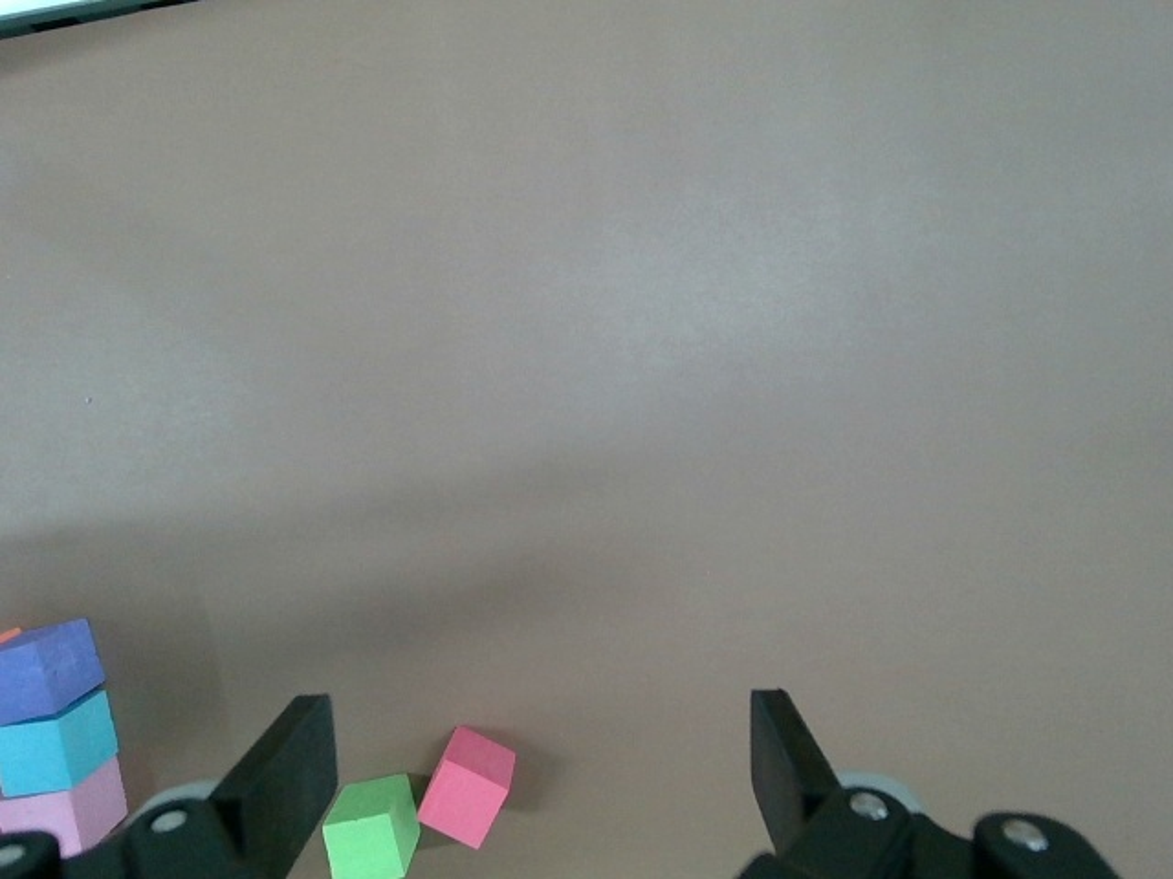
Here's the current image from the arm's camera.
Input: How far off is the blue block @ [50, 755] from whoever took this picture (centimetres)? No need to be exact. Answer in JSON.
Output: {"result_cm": 58}
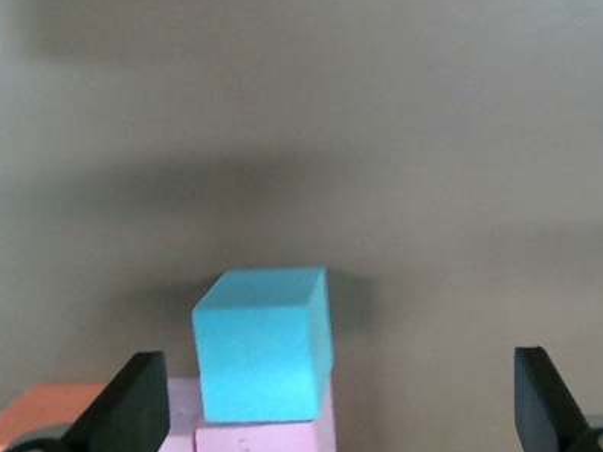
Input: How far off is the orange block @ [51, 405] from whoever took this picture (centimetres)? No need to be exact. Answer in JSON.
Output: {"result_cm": 35}
